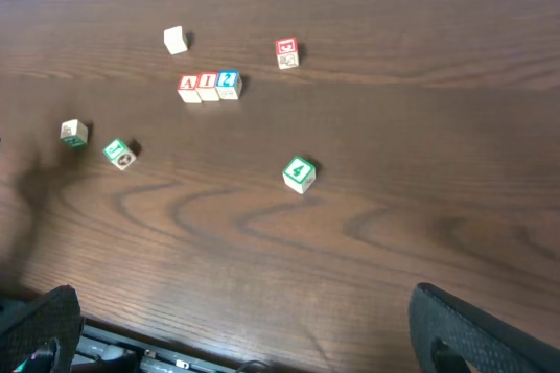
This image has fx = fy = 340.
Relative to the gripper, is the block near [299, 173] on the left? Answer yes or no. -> No.
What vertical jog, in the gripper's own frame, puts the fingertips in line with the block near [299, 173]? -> Down: 86 mm.
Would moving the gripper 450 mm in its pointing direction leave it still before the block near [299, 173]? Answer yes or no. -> No.
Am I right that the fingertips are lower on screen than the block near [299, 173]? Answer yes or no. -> Yes.
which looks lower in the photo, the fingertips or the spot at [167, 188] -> The fingertips.
